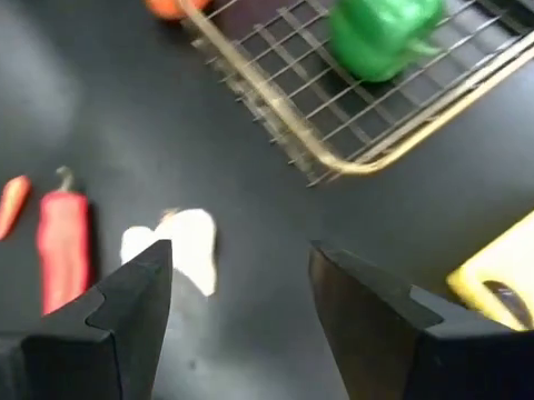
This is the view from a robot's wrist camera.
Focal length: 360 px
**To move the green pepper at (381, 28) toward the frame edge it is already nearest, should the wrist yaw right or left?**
left

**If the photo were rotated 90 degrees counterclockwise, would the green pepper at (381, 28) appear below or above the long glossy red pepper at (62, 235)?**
above

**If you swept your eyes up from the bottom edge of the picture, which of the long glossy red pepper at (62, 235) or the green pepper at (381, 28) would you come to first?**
the long glossy red pepper

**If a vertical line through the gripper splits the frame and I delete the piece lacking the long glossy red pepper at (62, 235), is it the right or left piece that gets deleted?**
right

